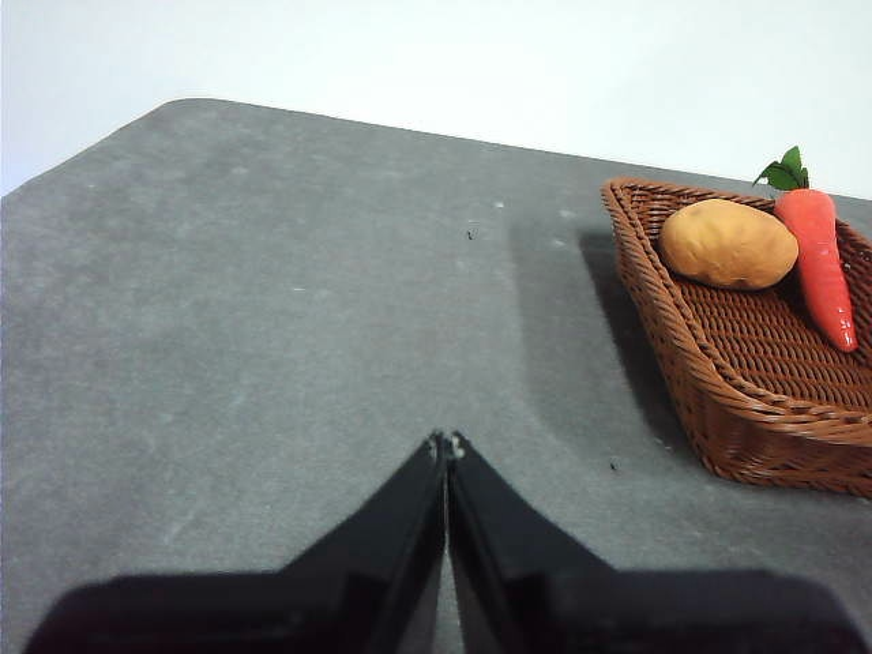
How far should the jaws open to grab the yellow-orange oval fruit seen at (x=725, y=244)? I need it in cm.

Approx. 6.0 cm.

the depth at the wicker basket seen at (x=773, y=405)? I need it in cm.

Approx. 25.8 cm.

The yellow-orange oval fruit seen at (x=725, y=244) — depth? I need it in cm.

Approx. 43.0 cm.

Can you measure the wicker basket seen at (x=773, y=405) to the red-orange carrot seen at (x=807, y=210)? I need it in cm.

Approx. 26.2 cm.

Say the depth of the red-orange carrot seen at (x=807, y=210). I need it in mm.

Approx. 453 mm.

